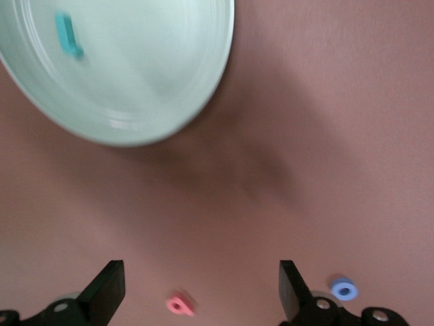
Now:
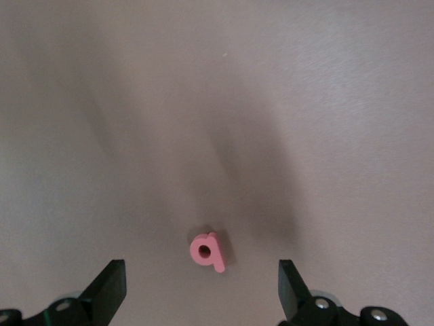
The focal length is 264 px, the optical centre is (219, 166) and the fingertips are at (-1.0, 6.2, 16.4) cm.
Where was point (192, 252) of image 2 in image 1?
[168, 306]
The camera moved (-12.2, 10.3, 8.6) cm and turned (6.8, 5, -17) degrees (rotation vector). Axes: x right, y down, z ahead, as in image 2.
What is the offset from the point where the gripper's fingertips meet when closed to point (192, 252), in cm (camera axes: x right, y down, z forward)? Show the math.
In image 1: (168, 306)
Lens distortion: small
Without the rotation = (168, 306) rotated by (-6.8, -5, 17) degrees = (91, 326)
Shift in x = 91 - 192 = -101 px
Pixels from centre = 91 - 219 = -128 px
Depth = (focal length × move right - pixels from centre × move ahead) / shift = (264 × (-12.2) - (-128) × 8.6) / (-101) = (-3220.8 - (-1100.8)) / (-101) = -2120 / (-101) = 21.0 cm
Right of the camera = (x - centre x) × depth / focal length = (192 - 219) × 21.0 / 264 = -2.1 cm
Down from the camera = (y - centre y) × depth / focal length = (252 - 166) × 21.0 / 264 = 6.8 cm
Offset = (right, down, depth) - fingertips = (-2.1, 6.8, 21.0) - (-1.0, 6.2, 16.4) = (-1.1, 0.6, 4.6) cm
Would the fingertips close on that exact spot? no
